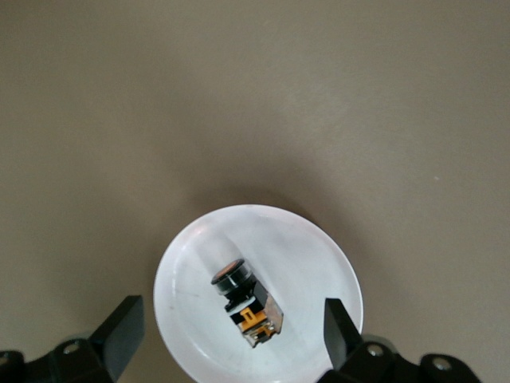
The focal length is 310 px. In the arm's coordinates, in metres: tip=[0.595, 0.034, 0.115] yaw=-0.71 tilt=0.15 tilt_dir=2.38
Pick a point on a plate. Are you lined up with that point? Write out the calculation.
Plate: at (292, 257)
Where the gripper would land: (262, 247)
Gap right in the image ~ 0.026 m
Gap up in the image ~ -0.008 m
Image right, in the arm's axes = (cos(yaw), sin(yaw)) = (cos(-0.71), sin(-0.71)) = (0.758, -0.652)
Image up, in the arm's axes = (-sin(yaw), cos(yaw)) = (0.652, 0.758)
Move = gap right * image right + gap up * image up = 0.026 * (0.758, -0.652) + (-0.008) * (0.652, 0.758) = (0.014, -0.023) m
Goal = tip + move = (0.595, 0.034) + (0.014, -0.023) = (0.609, 0.011) m
Length of the move = sqrt(0.014**2 + (-0.023)**2) = 0.027 m
Lined up (within 0.02 m)? 0.027 >= 0.02, so no
